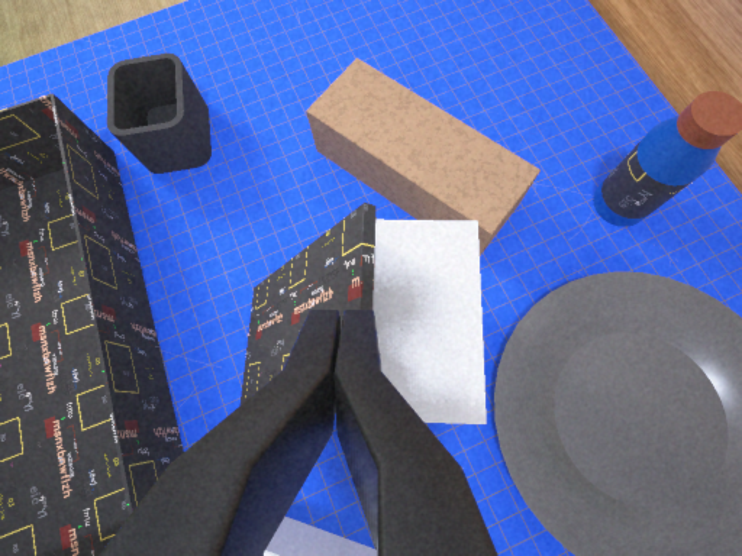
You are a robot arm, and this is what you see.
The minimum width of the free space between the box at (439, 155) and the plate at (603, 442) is 53mm.
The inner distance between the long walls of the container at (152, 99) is 48mm.
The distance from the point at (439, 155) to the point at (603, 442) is 226mm.
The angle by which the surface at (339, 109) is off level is 0 degrees.
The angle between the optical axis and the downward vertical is 17 degrees.
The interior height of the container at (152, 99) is 49mm.
